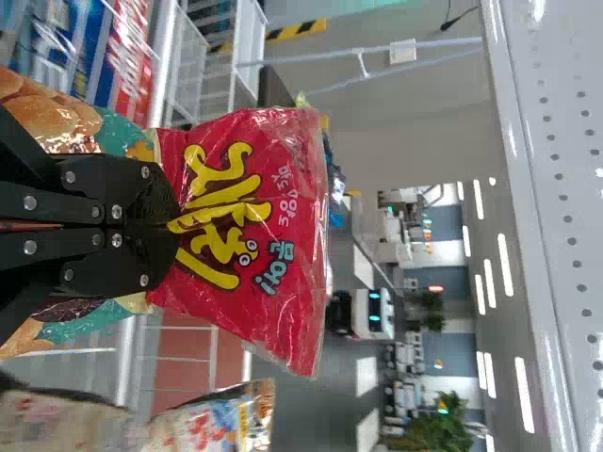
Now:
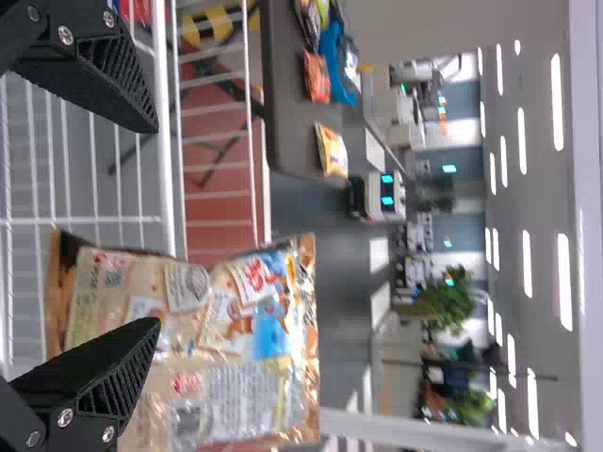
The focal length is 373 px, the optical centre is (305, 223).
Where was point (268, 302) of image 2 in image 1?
out of view
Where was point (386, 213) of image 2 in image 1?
[374, 331]
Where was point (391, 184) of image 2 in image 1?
[378, 302]
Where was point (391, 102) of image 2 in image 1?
[379, 221]
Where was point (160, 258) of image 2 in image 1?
[96, 405]
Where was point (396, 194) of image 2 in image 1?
[383, 312]
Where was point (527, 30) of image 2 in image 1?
[496, 169]
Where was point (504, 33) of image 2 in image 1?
[477, 170]
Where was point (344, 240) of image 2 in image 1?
[329, 359]
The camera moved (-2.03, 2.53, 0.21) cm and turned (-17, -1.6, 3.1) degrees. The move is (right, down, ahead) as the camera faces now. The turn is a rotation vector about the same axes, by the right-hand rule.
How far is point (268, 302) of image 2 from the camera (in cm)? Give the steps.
Match in image 1: out of view, so can't triangulate
Estimated depth ≈ 27.5 cm
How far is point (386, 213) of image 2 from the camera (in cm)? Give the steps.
Match in image 1: (374, 331)
Lens distortion: small
With the camera's turn undone = (374, 331) rotated by (17, 1.6, -3.1) degrees = (385, 214)
Parallax in x = 385 - 386 = -1 px, too small to triangulate
Estimated depth ≈ 447.0 cm
